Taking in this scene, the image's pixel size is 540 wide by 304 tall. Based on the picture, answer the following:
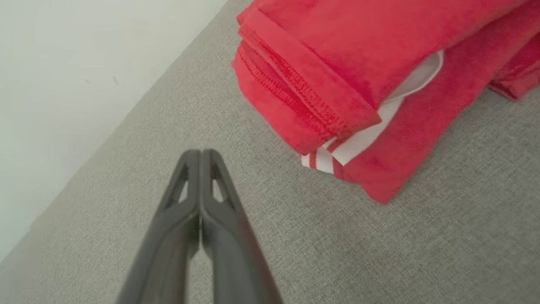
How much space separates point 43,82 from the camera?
503 millimetres

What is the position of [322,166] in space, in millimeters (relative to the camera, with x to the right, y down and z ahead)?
(29, 8, 202)

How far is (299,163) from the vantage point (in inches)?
8.39

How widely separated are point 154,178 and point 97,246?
87mm

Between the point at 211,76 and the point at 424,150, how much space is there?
0.212m

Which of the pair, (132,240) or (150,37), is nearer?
(132,240)

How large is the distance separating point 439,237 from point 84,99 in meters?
0.574

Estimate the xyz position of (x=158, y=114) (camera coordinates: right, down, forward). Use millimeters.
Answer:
(-122, -41, 352)

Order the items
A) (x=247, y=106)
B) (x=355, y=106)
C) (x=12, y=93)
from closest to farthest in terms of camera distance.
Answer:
(x=355, y=106) → (x=247, y=106) → (x=12, y=93)

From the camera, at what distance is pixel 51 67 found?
49.4 centimetres

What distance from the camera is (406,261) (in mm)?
163

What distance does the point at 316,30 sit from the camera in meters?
0.172

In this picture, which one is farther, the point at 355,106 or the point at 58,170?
the point at 58,170

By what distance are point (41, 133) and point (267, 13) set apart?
55.2 centimetres

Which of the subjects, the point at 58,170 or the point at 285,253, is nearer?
the point at 285,253

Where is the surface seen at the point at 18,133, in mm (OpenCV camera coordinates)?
(-453, -31, 537)

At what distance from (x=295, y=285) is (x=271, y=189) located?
0.186ft

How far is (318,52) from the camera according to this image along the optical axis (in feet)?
0.540

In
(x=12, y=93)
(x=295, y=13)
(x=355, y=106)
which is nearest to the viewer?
(x=355, y=106)

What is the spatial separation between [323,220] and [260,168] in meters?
0.057

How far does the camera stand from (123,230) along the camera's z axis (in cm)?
28.1

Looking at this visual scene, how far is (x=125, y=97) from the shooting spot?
578mm

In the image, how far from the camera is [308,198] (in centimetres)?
20.0
